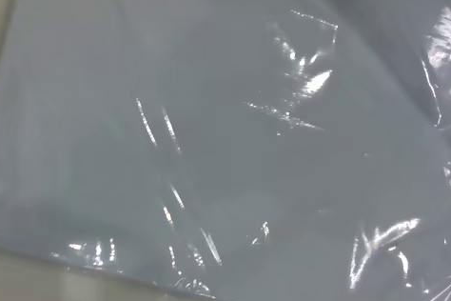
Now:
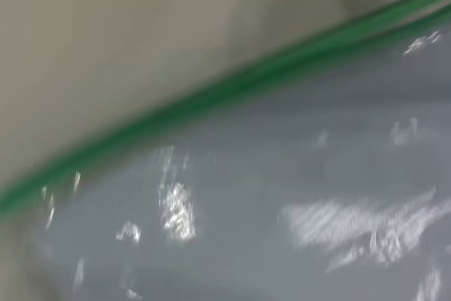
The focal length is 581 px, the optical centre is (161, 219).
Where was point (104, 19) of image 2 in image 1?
out of view
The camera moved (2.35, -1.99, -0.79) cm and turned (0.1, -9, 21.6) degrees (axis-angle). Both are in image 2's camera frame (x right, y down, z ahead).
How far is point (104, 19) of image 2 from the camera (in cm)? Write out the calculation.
Match in image 1: out of view, so can't triangulate
Depth ≈ 33.6 cm
